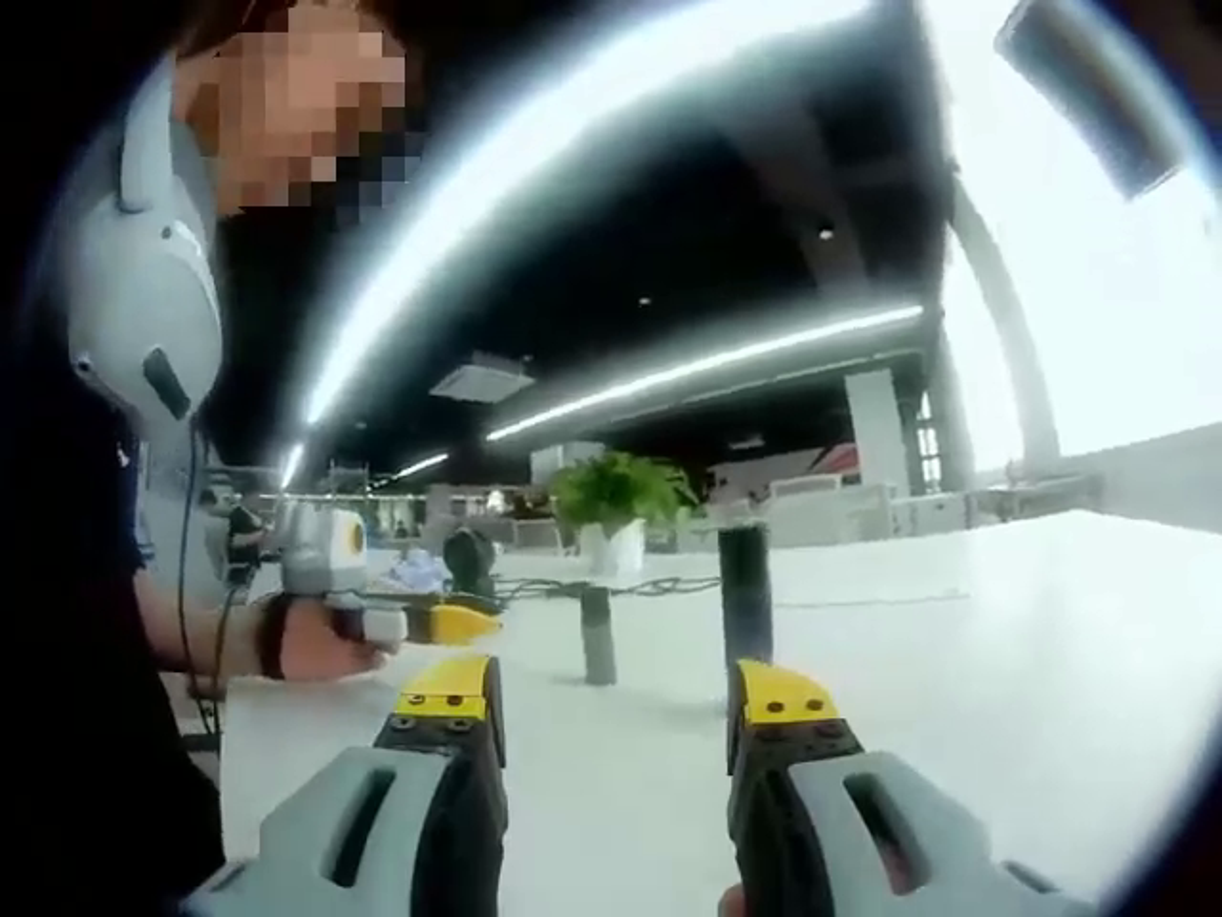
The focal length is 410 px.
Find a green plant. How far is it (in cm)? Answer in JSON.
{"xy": [613, 488], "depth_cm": 95.4}
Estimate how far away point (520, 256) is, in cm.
244.8
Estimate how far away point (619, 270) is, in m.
2.729
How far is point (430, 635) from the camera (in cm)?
24.3
